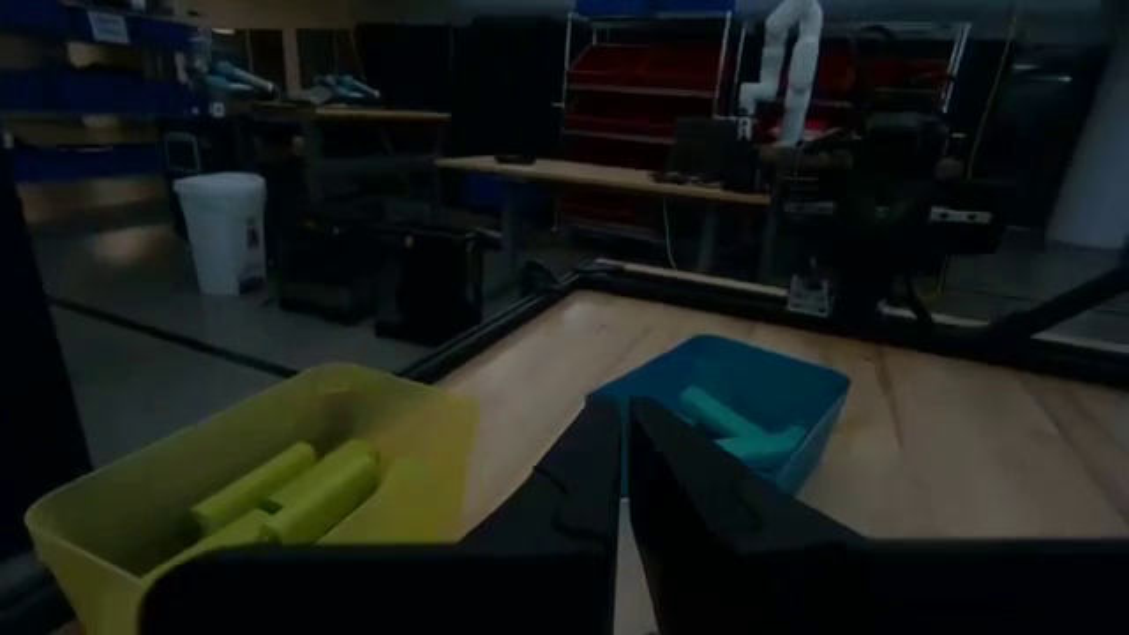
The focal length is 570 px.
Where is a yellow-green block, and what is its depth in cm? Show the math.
Location: (240, 496)
Opposite edges: (198, 524), (313, 452)
Span in the image = √((313 − 198)² + (524 − 452)²) = 136 px
Physical span ≈ 7.6 cm
Depth = focal length × physical span ÷ span in the image = 570 × 7.6 ÷ 136 = 31.9 cm
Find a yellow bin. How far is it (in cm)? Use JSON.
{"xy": [112, 528], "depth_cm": 26.8}
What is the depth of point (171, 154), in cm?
351.3
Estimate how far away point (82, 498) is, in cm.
25.9
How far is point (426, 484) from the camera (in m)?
0.321
